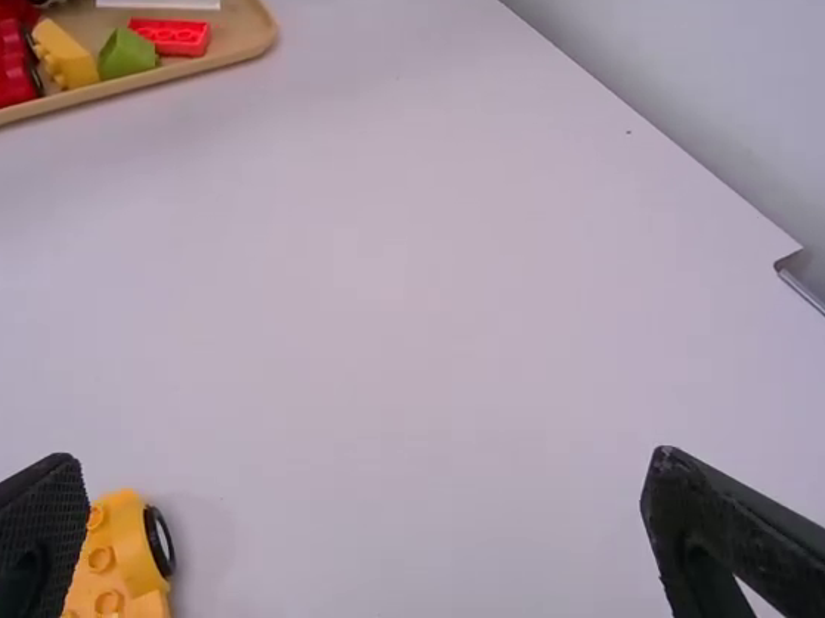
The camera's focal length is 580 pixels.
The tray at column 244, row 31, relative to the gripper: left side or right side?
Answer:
Left
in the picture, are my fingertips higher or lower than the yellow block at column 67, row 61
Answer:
Lower
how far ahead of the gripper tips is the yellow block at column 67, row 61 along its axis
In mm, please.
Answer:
About 352 mm
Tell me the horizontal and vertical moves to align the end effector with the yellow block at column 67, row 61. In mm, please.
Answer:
205 mm left / 30 mm up
